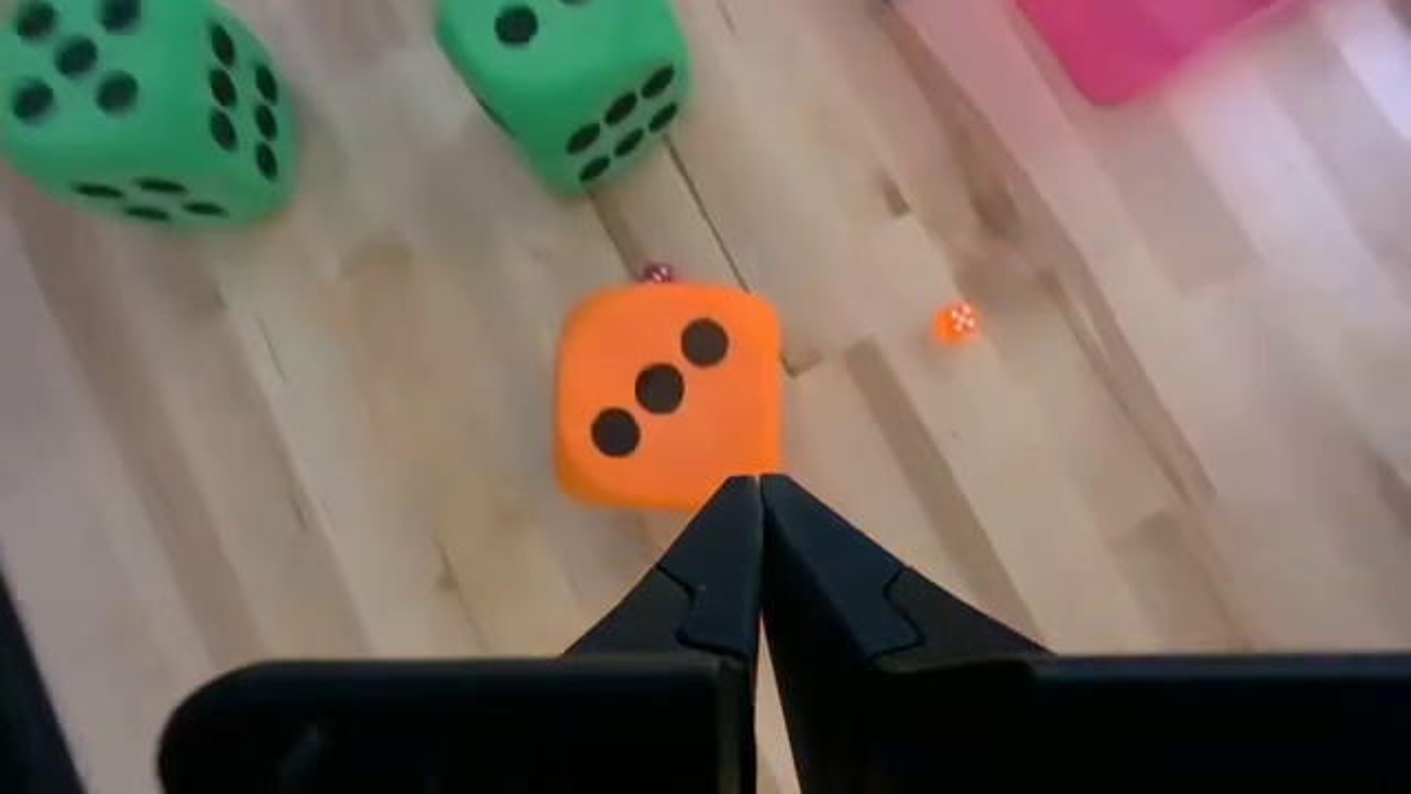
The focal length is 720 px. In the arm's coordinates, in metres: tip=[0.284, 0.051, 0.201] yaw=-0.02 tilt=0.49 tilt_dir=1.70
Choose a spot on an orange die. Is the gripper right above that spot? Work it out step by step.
Orange die: pixel (666, 398)
Going straight down, the gripper lands at: (765, 497)
Error right in the image ≈ -0.034 m
Error up in the image ≈ 0.034 m
Image right, in the arm's axes = (cos(yaw), sin(yaw)) = (cos(-0.02), sin(-0.02)) = (1.000, -0.020)
Image up, in the arm's axes = (-sin(yaw), cos(yaw)) = (0.020, 1.000)
Move = error right × image right + error up × image up = -0.034 × (1.000, -0.020) + 0.034 × (0.020, 1.000) = (-0.033, 0.035) m
Target = tip + move = (0.284, 0.051) + (-0.033, 0.035) = (0.251, 0.086) m
Distance to move = √((-0.033)² + 0.035²) = 0.048 m
Lined up (within 0.02 m)? 0.048 ≥ 0.02, so no
